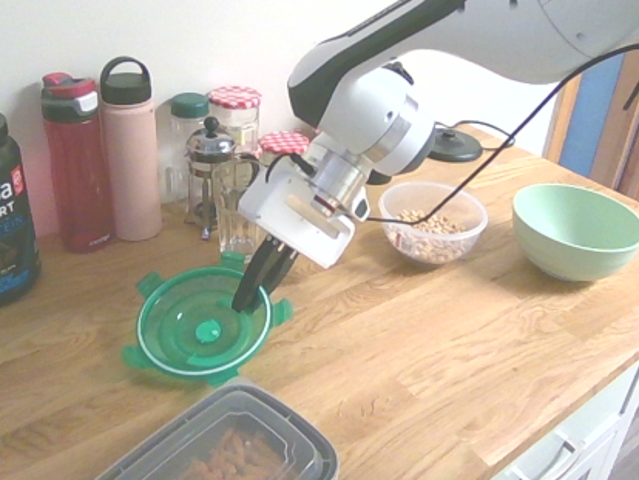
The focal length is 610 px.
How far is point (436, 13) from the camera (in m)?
0.532
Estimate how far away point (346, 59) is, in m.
0.606
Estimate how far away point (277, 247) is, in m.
0.742
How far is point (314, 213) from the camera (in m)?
0.763
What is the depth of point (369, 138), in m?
0.662
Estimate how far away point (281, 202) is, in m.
0.707
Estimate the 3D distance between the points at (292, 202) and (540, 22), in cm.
35.7
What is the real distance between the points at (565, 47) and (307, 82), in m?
0.261
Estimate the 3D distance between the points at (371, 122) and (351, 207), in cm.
15.8
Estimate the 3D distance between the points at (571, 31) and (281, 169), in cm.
34.7
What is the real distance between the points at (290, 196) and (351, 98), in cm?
14.9
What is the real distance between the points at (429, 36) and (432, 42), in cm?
0.7
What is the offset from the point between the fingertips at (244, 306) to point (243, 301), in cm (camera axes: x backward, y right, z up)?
1.1, -0.1, 0.8
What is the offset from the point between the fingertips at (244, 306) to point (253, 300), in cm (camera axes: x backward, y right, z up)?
0.9, 1.3, 1.0
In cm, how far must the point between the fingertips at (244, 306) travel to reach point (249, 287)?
2.8
